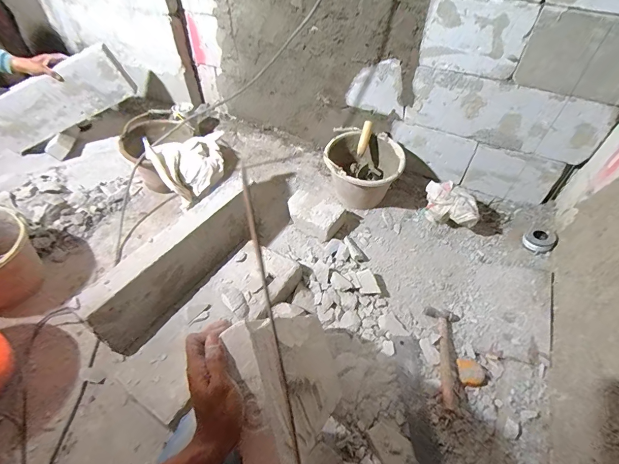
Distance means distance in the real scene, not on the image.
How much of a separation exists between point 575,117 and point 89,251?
157.4 cm

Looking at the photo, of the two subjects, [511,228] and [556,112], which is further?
[511,228]

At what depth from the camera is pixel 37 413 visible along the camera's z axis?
818mm

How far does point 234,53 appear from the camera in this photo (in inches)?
53.25

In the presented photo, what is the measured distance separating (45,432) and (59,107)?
1218 millimetres

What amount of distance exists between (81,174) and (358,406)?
1.366m

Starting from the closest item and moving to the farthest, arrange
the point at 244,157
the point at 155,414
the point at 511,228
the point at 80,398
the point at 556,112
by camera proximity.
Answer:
the point at 155,414 < the point at 80,398 < the point at 556,112 < the point at 511,228 < the point at 244,157

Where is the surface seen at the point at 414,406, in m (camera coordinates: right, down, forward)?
(0.255, 0.424, 0.808)

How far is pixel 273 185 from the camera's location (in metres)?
1.352

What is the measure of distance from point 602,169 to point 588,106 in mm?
184

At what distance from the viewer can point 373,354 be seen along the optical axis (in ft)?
2.923

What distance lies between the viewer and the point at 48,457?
74.6cm

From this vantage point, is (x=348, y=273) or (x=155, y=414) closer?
(x=155, y=414)

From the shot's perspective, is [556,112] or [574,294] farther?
[556,112]

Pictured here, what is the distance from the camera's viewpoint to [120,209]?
48.62 inches

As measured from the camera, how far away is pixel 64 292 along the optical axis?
3.436 feet

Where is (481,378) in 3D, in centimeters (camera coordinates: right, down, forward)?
(43.6, 37.3, 84.7)

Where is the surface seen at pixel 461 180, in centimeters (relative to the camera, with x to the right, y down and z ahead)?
(58.3, -19.6, 128.0)

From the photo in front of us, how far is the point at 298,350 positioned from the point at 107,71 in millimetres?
1405

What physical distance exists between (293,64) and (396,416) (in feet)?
3.982

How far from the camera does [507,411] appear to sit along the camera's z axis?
792mm

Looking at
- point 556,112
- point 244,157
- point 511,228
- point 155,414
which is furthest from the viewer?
point 244,157

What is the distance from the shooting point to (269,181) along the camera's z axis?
136.3 centimetres
